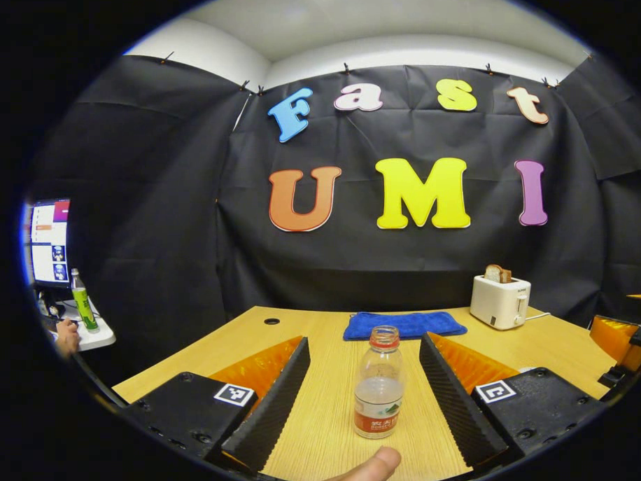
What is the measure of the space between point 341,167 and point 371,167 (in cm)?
11.0

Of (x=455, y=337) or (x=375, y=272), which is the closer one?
(x=455, y=337)

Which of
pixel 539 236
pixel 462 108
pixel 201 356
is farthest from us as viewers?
pixel 462 108

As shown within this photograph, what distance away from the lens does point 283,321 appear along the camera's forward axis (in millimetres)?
642

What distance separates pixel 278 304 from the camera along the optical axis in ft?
2.65

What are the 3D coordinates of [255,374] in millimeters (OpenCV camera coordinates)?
(-40, 80, 95)

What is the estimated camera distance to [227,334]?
20.75 inches

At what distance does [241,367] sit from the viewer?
0.327 feet

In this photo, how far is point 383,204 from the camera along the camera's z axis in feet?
2.28

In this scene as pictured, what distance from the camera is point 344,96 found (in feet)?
2.57

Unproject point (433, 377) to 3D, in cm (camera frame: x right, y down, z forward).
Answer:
(6.3, 9.5, 9.7)

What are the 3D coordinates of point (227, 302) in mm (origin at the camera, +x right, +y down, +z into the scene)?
(-392, 275, 819)

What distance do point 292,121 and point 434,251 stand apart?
0.84 metres

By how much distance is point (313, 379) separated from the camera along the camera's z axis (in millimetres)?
344

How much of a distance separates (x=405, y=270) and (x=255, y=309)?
21.40 inches

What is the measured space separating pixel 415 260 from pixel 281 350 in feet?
2.02

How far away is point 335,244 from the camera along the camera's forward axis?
2.388ft

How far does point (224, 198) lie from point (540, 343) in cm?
118.7

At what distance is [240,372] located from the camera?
9.5 cm

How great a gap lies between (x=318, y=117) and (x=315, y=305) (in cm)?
85.6

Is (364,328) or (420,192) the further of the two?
(420,192)

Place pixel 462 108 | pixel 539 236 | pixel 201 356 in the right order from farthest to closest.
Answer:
pixel 462 108, pixel 539 236, pixel 201 356

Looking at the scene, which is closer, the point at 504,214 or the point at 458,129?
the point at 504,214
